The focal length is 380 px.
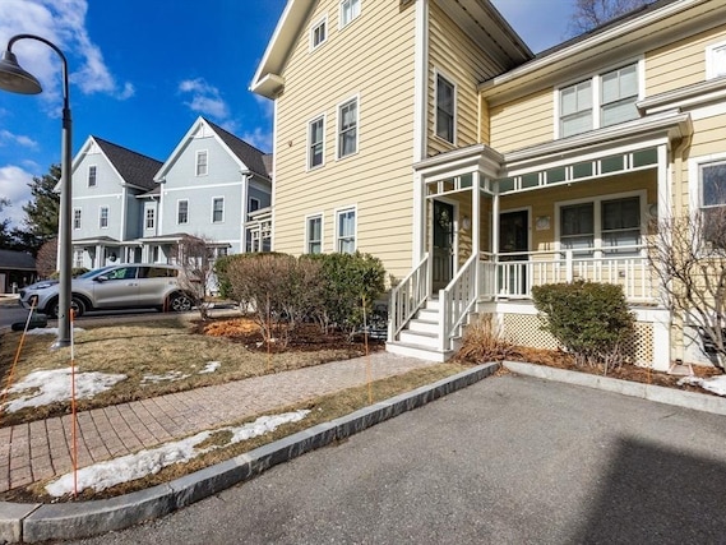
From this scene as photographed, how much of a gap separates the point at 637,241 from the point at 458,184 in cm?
391

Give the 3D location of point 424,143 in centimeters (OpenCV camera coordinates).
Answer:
(141, -293, 868)

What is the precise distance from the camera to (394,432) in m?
3.85

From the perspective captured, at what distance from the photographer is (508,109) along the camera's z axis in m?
10.2

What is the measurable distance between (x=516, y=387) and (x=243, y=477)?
397 cm

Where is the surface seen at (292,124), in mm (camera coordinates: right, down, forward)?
(-2301, -4903, 12814)

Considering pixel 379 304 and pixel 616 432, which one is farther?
pixel 379 304

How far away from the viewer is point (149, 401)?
14.7 feet

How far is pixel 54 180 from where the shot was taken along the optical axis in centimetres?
4087

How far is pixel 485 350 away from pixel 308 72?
10.3m

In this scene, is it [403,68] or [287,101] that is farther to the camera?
[287,101]

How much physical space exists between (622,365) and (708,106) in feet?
15.0

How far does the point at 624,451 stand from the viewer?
3.43 m

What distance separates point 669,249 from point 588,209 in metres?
3.35

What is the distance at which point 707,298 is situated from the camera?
5.76 meters

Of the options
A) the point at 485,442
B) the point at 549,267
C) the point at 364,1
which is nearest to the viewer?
the point at 485,442

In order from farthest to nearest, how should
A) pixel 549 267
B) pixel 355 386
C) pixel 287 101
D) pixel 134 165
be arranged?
pixel 134 165 > pixel 287 101 > pixel 549 267 > pixel 355 386

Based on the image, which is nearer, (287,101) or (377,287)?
(377,287)

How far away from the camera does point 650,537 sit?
2271mm

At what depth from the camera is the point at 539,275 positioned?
28.4 ft

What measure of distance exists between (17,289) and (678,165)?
36.3 metres

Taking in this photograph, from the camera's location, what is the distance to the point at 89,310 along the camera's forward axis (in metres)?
12.3

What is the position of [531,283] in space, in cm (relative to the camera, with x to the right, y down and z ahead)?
(335, 23, 749)
